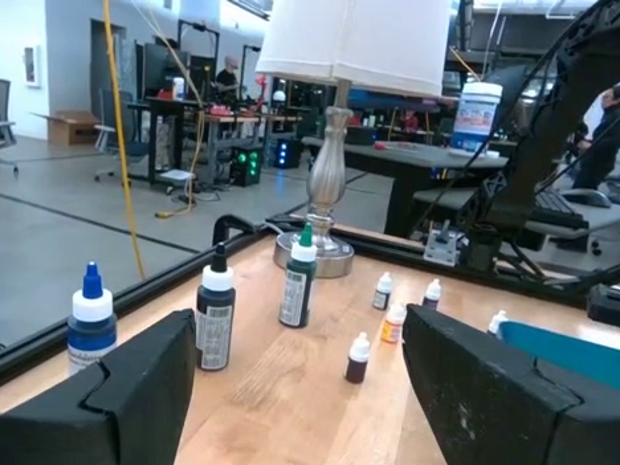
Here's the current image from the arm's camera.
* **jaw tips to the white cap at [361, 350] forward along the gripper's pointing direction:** 24.9 cm.
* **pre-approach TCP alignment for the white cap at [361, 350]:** Right: 8.7 cm, then down: 17.8 cm.
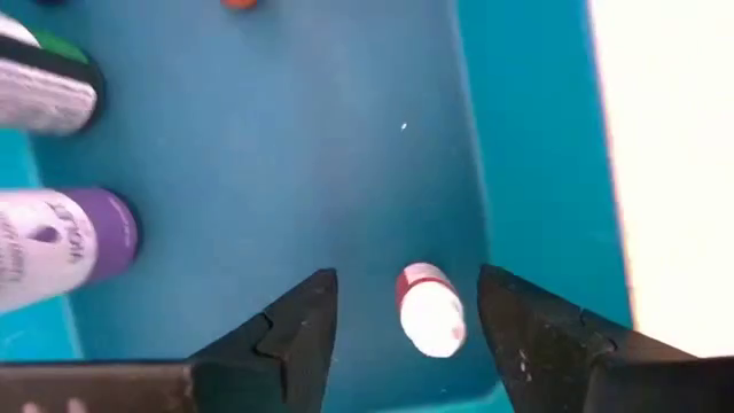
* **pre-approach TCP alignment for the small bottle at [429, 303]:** Right: 0.6 cm, then down: 0.2 cm.
